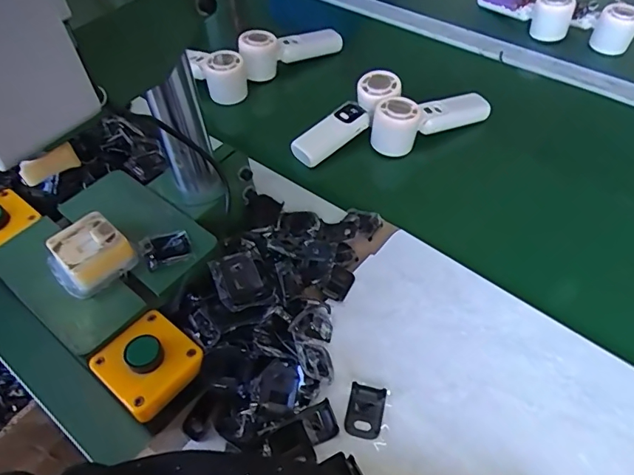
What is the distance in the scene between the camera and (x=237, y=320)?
1.293 feet

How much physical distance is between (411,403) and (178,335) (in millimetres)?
204

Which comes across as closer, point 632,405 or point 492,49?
point 632,405

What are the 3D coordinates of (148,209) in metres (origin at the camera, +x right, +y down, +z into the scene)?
(-0.173, -0.029, 0.483)

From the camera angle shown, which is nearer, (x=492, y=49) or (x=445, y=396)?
(x=445, y=396)

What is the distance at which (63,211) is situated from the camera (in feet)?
1.61

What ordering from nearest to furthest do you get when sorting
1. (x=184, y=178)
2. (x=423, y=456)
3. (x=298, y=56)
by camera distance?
(x=423, y=456) → (x=184, y=178) → (x=298, y=56)

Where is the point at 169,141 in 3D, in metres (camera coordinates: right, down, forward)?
(-0.137, -0.089, 0.435)

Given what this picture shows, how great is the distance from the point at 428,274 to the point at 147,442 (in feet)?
0.97

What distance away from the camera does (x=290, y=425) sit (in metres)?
0.36

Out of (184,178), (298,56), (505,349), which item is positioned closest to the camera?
(505,349)

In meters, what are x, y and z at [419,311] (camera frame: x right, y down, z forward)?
(0.097, 0.071, 0.445)

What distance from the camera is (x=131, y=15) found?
37.1 cm

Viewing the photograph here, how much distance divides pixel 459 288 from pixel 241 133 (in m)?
0.44

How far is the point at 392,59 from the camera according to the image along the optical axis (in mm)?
772

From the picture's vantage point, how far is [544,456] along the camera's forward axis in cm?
36.3

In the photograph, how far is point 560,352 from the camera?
406 millimetres

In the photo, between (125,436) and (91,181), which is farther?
(91,181)

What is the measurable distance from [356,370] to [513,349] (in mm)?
140

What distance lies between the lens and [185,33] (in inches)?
19.51

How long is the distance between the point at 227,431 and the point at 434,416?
17.0cm

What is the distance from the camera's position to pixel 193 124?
44.6 cm

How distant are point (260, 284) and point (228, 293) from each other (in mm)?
30
